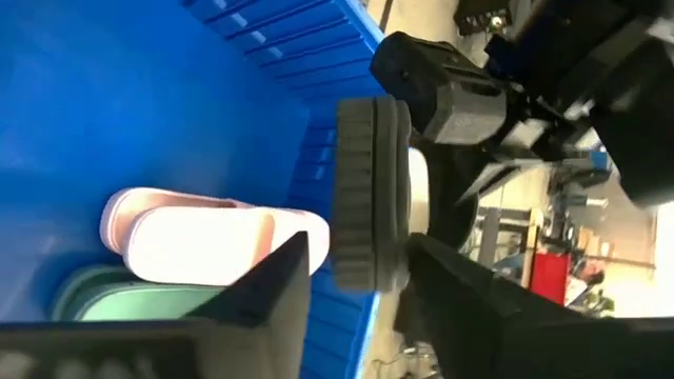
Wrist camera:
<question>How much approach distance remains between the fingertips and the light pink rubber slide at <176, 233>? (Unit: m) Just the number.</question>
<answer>0.190</answer>
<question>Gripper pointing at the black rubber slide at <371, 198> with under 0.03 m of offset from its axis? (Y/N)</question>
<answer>Y</answer>
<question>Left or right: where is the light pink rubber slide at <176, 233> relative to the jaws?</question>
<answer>left</answer>
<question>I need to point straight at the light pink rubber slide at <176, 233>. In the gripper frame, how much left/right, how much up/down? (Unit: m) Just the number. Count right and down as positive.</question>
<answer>(-0.160, 0.098)</answer>
